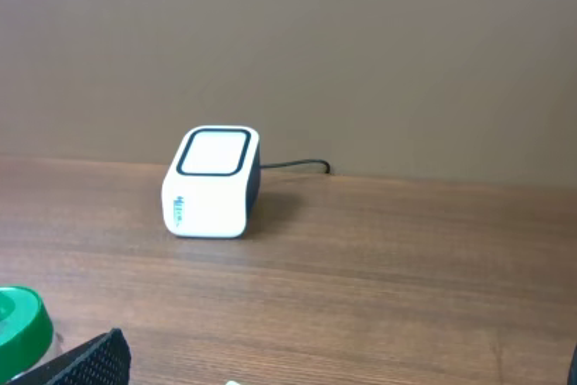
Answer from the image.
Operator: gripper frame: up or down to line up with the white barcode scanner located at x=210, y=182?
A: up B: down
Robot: B
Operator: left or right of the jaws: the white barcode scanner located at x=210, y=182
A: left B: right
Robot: A
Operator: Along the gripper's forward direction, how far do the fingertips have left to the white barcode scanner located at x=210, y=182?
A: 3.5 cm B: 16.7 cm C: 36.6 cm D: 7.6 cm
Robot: C
